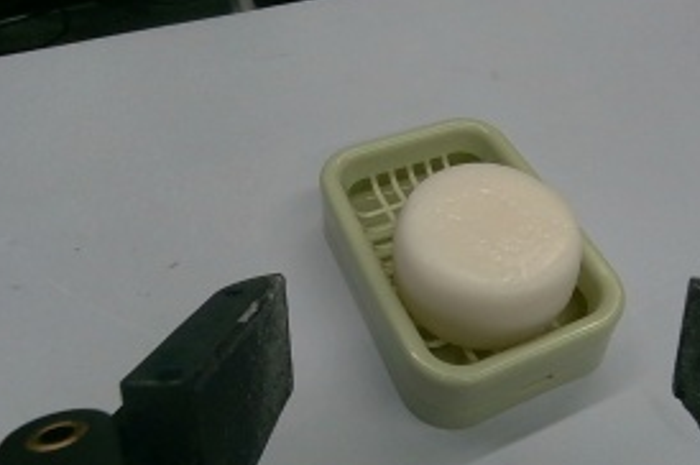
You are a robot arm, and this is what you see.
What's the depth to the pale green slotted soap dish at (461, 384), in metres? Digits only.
0.177

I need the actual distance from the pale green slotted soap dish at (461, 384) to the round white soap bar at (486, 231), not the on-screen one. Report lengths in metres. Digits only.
0.052

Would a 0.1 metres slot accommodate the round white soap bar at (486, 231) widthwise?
Yes.

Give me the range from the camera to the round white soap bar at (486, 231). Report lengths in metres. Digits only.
0.187

